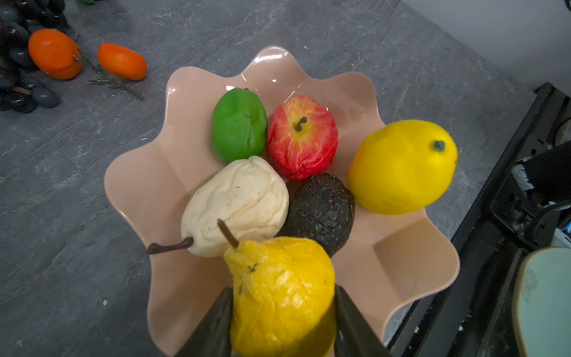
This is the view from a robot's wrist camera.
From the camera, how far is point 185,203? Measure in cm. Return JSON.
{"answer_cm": 16.4}

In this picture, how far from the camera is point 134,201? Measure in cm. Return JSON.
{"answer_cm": 13.1}

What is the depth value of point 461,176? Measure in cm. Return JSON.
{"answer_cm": 26.8}

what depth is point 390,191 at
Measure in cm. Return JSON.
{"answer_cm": 13.6}

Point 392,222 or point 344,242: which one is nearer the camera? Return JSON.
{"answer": "point 344,242"}

